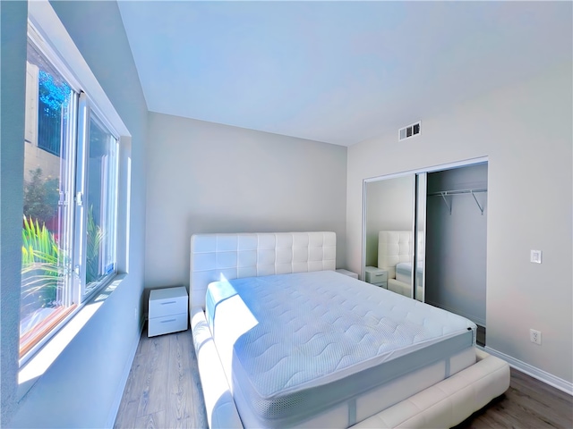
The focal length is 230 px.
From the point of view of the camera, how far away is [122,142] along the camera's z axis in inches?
80.6

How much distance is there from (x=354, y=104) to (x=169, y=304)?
3225mm

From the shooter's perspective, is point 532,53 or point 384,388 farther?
point 532,53

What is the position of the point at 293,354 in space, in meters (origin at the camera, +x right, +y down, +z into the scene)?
(0.04, 0.86, 1.42)

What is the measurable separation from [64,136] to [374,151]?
151 inches

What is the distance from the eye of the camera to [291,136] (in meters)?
3.91

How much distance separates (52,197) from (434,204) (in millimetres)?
4539

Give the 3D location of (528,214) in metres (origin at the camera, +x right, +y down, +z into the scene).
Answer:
(2.28, 0.00, 2.19)

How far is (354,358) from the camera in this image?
139 cm

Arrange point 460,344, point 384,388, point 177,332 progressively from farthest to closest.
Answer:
point 177,332 → point 460,344 → point 384,388

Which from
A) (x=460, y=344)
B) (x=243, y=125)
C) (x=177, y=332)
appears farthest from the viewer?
(x=243, y=125)

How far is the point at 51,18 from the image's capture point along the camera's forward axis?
2.72 feet

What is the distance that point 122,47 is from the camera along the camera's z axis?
65.1 inches

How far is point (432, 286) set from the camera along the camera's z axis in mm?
3893

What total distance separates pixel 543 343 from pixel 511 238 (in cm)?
95

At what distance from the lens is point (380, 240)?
389 centimetres

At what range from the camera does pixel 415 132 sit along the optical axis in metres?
3.21

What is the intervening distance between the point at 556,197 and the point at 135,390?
389cm

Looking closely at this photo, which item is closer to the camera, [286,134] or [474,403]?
[474,403]

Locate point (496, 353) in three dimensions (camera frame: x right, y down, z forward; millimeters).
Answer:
(2145, 1422, 2369)

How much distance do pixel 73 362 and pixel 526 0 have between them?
314cm

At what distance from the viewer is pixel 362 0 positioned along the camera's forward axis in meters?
1.46

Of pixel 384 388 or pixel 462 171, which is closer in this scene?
pixel 384 388
